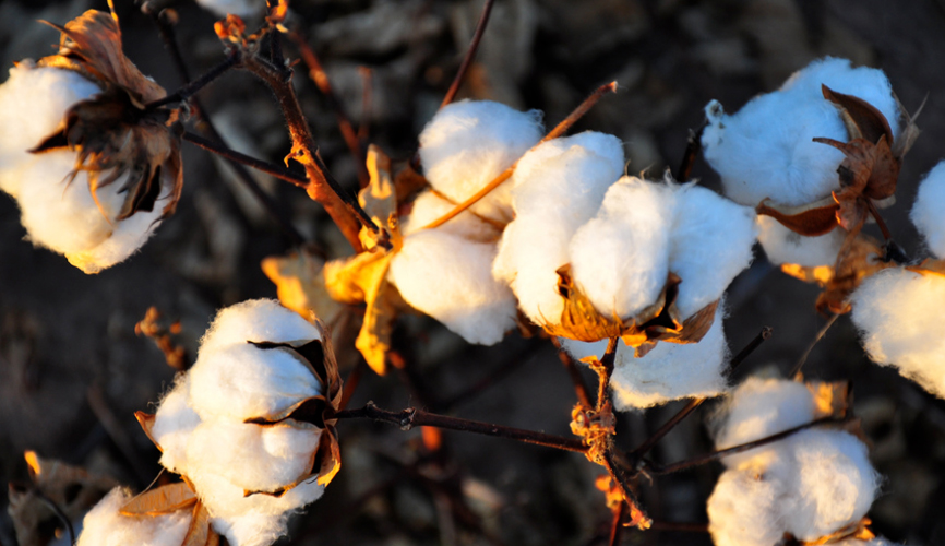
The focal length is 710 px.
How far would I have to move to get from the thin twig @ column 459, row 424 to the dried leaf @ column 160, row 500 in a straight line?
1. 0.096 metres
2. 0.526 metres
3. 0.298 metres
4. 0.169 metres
1
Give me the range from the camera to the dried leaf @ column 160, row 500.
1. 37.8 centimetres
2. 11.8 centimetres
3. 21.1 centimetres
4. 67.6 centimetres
3
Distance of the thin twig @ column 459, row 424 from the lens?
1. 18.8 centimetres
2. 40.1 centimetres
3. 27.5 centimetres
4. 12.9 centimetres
1
